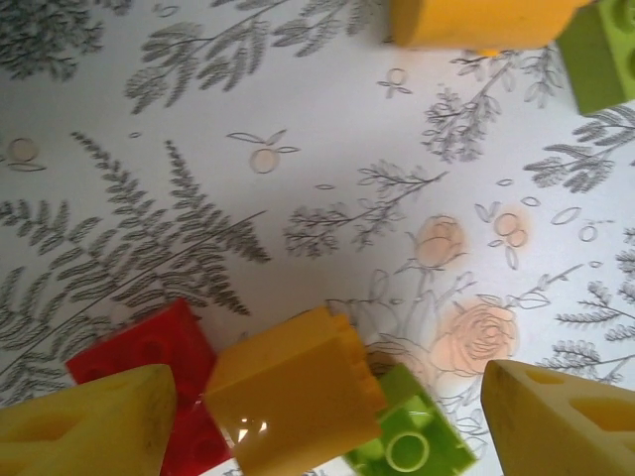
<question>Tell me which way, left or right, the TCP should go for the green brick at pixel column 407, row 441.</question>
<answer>Right, I think.</answer>
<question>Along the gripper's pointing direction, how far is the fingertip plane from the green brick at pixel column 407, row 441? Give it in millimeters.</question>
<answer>Approx. 10 millimeters.</answer>
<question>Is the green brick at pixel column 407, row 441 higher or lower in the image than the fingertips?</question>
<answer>In the image, the green brick at pixel column 407, row 441 appears lower than the fingertips.</answer>
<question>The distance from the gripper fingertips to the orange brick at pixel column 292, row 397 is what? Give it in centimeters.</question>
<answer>Close to 1.3 centimeters.</answer>
